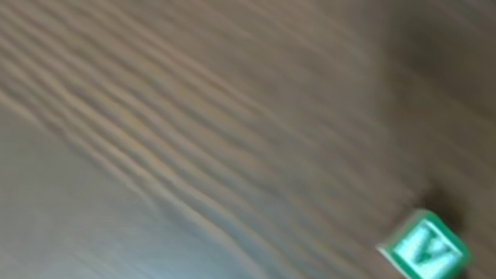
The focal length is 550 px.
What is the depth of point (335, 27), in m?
0.304
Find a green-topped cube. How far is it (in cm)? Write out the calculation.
Pixel: (424, 249)
Endpoints: (401, 225), (452, 278)
Span in pixels = sqrt((452 - 401)^2 + (278 - 225)^2) = 74 px
True span ≈ 3.5 cm
Depth = focal length * true span / span in pixels = 550 * 3.5 / 74 = 26.0 cm
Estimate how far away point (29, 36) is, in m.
0.308
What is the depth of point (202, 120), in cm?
30.2
